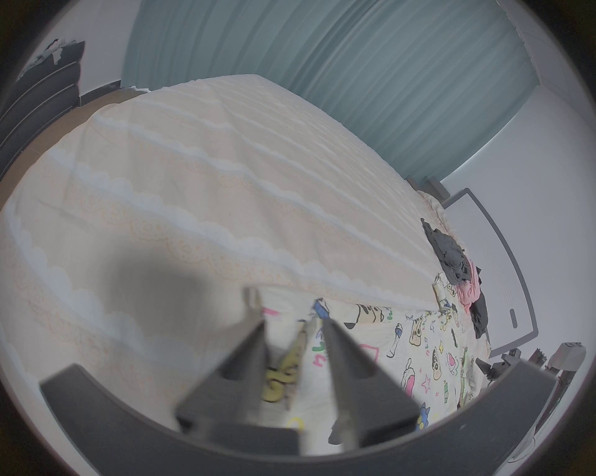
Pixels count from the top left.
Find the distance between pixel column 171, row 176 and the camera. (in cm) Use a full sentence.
In camera coordinates, pixel column 171, row 176 has a depth of 10.6 cm.
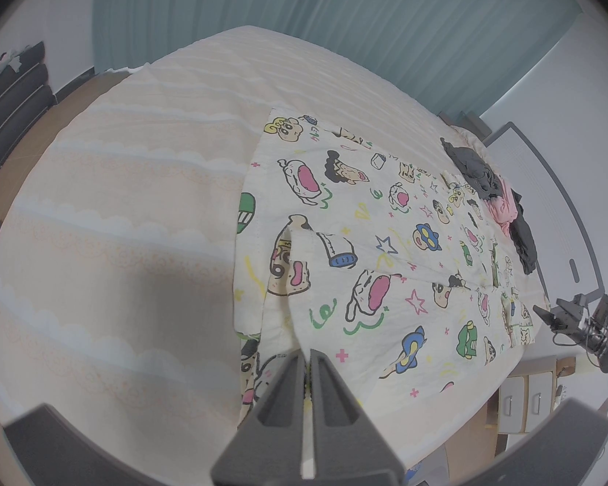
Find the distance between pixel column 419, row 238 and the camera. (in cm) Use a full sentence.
In camera coordinates, pixel column 419, row 238 has a depth of 21.0 cm.
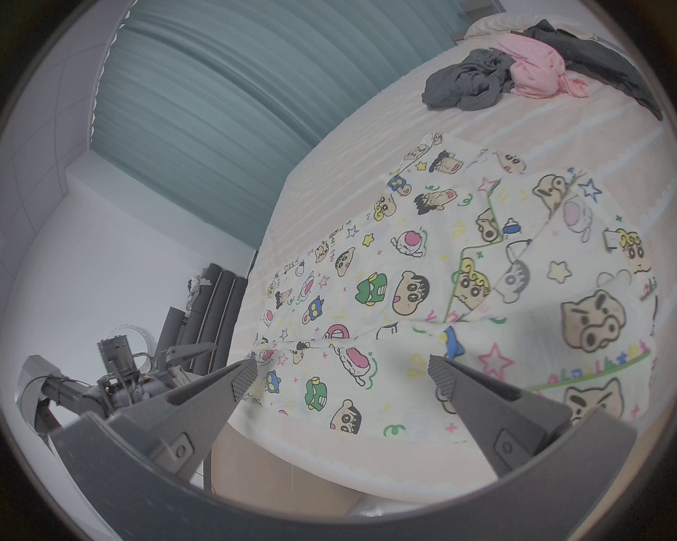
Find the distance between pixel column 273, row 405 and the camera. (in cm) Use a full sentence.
In camera coordinates, pixel column 273, row 405 has a depth of 25.1 cm.
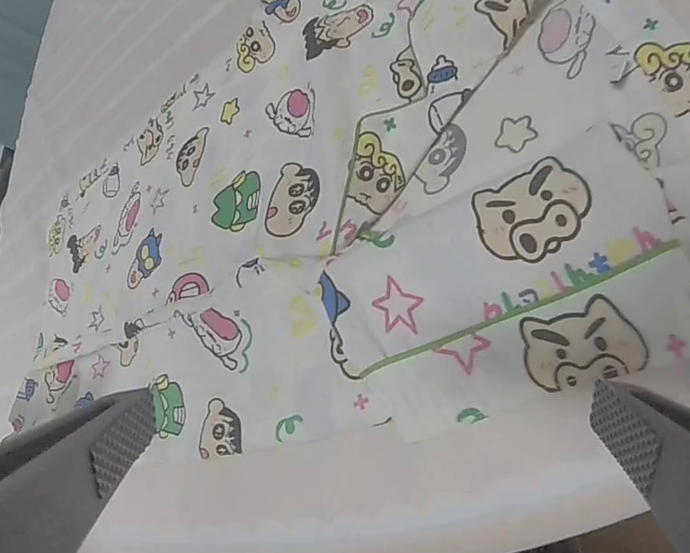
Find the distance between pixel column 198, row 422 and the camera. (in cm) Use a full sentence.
In camera coordinates, pixel column 198, row 422 has a depth of 30.2 cm.
